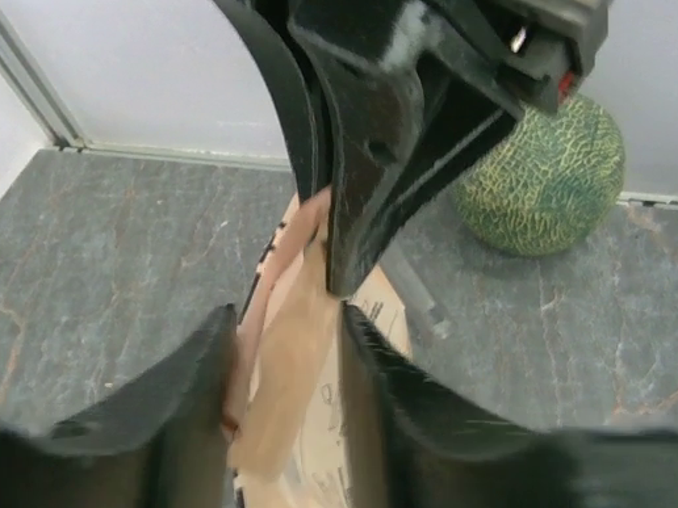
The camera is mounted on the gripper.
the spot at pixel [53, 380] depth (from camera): 46.3cm
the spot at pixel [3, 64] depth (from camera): 60.1cm
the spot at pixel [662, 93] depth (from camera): 45.4cm
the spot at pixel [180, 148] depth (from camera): 67.3cm
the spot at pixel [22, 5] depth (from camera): 54.7cm
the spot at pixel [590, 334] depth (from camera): 41.5cm
